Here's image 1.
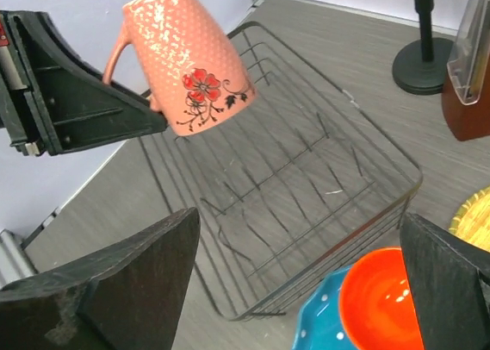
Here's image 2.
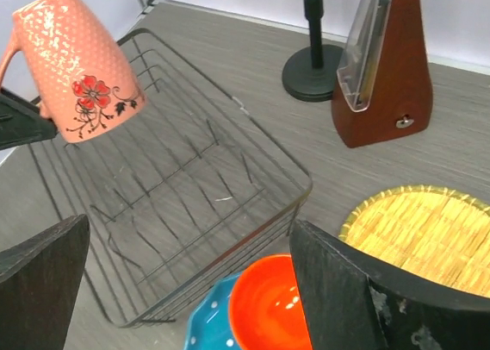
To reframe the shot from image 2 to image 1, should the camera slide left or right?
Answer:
left
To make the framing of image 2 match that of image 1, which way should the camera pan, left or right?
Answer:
left
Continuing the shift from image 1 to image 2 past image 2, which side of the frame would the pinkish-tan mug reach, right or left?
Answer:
left
